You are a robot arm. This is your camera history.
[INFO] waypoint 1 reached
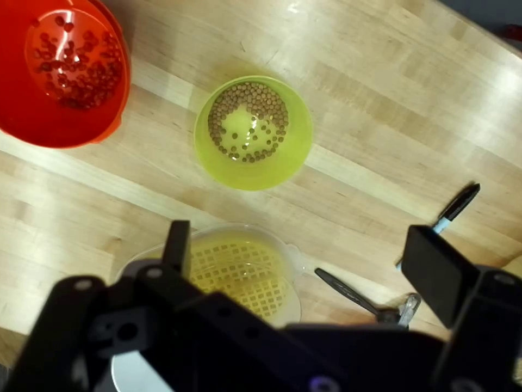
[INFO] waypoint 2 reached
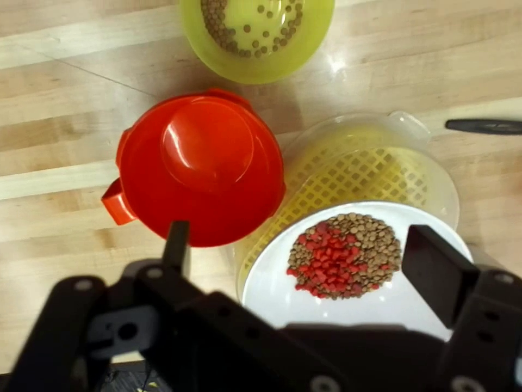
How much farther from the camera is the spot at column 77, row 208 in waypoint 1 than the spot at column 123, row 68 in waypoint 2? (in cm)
9.5cm

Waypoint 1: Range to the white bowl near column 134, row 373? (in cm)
about 43.9cm

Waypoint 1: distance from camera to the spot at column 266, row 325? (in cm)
about 8.8cm

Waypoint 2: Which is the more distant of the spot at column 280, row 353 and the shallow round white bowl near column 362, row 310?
the shallow round white bowl near column 362, row 310

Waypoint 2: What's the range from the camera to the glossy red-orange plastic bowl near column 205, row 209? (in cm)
about 37.7cm

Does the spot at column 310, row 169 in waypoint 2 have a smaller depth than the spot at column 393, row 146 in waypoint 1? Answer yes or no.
yes

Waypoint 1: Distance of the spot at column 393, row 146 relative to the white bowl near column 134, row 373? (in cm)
about 39.0cm

